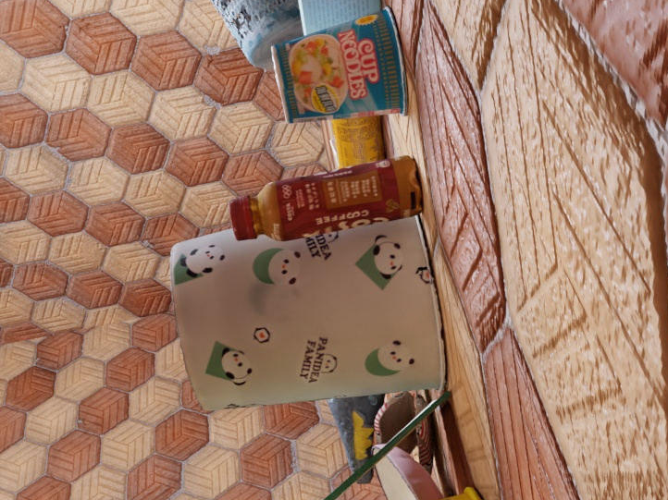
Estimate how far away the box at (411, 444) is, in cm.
111.2
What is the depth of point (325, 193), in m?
0.761
